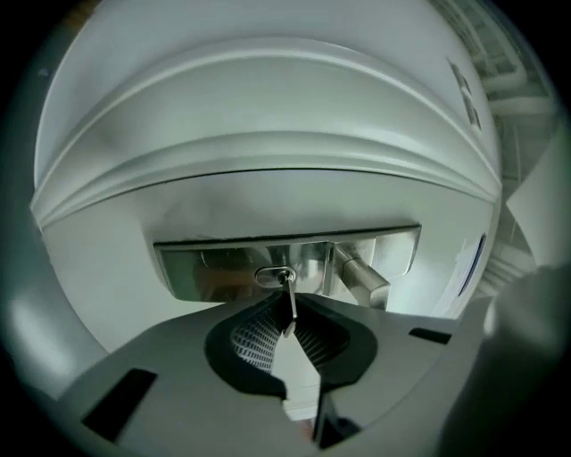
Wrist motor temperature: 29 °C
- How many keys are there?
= One
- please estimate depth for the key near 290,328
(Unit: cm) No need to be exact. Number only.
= 9
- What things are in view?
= A key, a keyhole, a metal plate with a handle, a pale panel and gripper fingers
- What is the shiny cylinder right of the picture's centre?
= It is a metal handle on the plate.
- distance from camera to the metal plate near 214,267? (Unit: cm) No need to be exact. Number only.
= 11
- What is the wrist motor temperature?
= 29 °C
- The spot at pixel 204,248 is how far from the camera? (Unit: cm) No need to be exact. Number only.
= 11
